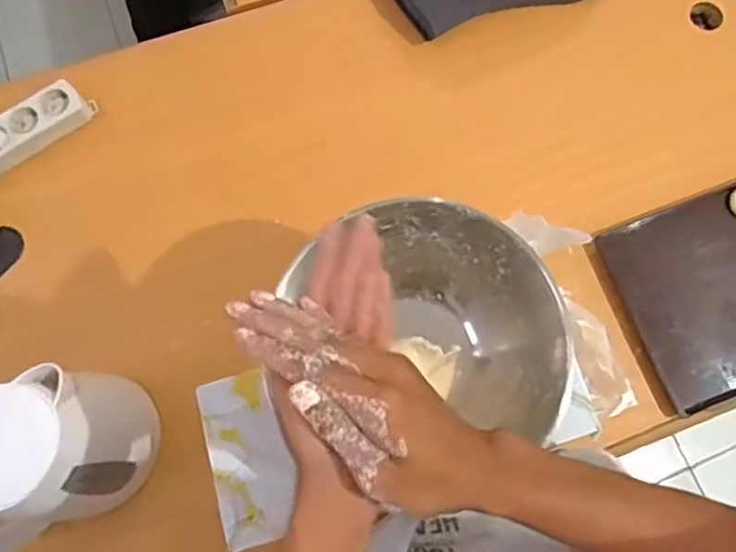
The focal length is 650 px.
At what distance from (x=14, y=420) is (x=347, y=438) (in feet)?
1.242

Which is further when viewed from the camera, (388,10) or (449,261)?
(388,10)

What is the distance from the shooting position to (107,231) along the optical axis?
84.6 cm

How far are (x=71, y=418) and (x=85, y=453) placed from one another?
3.7 centimetres

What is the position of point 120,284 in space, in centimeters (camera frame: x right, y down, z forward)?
(-31.1, 0.8, 83.8)

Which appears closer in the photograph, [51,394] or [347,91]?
[51,394]

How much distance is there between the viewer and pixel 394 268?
2.148ft

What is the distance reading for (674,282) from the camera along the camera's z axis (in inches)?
32.90

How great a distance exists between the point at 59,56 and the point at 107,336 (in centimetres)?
121.6

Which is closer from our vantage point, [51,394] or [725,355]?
[51,394]

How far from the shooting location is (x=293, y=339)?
1.278 ft

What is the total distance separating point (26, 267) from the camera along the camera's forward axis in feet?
2.713

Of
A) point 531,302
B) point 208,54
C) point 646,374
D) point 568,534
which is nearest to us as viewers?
point 568,534

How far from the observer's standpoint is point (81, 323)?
823 mm

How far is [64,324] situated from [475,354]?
506 mm

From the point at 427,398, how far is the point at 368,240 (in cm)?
11.9

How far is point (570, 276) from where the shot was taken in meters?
0.842

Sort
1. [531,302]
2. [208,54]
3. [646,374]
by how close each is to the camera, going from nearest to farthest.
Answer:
[531,302], [646,374], [208,54]

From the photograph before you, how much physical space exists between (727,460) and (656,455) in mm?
163

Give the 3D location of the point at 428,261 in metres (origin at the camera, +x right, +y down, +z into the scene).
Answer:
(0.061, -0.016, 0.653)

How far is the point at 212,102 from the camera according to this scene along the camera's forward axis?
0.899m

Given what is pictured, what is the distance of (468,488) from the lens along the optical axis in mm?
380

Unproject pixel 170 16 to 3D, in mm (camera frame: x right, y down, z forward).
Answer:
(-449, -596, 1454)
